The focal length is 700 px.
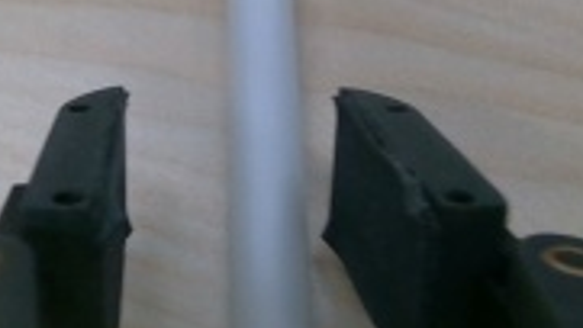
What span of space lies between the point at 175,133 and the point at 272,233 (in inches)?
1.21

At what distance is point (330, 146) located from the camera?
110 mm

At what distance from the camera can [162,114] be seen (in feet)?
0.412

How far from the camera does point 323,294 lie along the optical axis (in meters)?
0.111

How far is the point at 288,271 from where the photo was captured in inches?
4.34

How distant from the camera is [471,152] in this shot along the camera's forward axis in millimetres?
127

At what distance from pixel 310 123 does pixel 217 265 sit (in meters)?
0.028

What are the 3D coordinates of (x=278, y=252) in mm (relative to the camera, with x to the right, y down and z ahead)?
(-2, 13, 106)

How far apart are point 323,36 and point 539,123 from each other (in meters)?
0.040

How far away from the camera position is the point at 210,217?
0.120 m

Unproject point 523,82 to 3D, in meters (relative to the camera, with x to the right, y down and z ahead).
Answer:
(0.040, -0.015, 0.132)

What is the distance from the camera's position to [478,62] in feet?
0.435

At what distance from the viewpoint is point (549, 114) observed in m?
0.130

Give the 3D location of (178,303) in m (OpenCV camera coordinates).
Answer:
(-0.019, 0.023, 0.115)

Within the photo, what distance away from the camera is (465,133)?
0.419 feet
